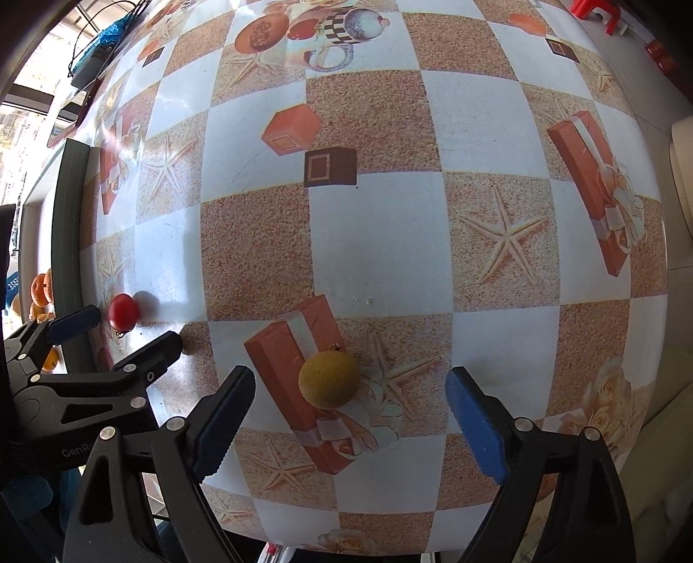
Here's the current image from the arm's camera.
Compute the norm of the vector from the yellow round fruit at x=328, y=379 to the point at x=184, y=256.
1: 21.4 cm
2: 12.3 cm
-> 2
Please tell me whether the point at x=368, y=113 or the point at x=170, y=315 is farther from the camera.
1: the point at x=368, y=113
2: the point at x=170, y=315
-> 2
How far is the yellow round fruit at x=328, y=379 from me, looking through this camera?
1: 12.1 cm
2: 6.0 cm
3: 4.3 cm
4: 8.5 cm
-> 1
Give the depth of the point at x=283, y=307 relative to the camera.
1: 41.3 cm
2: 14.6 cm
3: 24.5 cm
4: 8.7 cm
-> 2
How much extra distance from the camera does the point at x=247, y=467 have compared with the point at x=495, y=264?
1: 3.5 cm
2: 6.4 cm
-> 1
Work out how far the point at x=184, y=256 is from the camera's viewpoint.
1: 5.2 cm
2: 25.7 cm
3: 15.1 cm
4: 8.9 cm
-> 3
